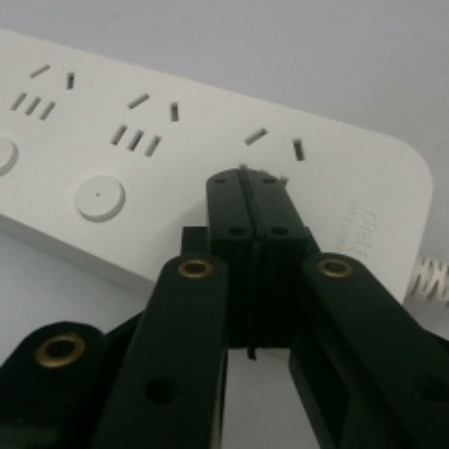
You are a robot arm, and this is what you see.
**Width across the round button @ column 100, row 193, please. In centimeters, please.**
1.5 cm

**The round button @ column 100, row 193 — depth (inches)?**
4.8 in

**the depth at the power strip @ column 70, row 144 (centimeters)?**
13.5 cm

